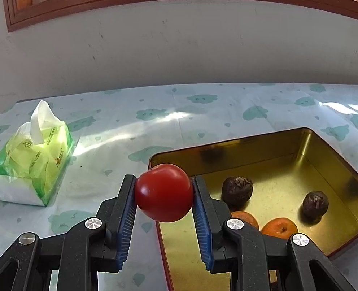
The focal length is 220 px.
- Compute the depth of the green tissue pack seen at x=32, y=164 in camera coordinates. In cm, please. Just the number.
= 24.0
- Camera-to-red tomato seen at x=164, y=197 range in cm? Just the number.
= 10.4
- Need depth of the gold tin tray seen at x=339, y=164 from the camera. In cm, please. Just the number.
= 23.4
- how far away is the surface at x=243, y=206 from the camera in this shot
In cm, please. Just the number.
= 25.1
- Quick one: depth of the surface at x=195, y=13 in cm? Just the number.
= 54.3
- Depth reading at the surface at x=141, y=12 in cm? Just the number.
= 54.2
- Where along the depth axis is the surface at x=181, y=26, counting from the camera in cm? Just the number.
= 56.5
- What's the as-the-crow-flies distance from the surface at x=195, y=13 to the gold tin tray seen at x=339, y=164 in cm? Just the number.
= 52.7
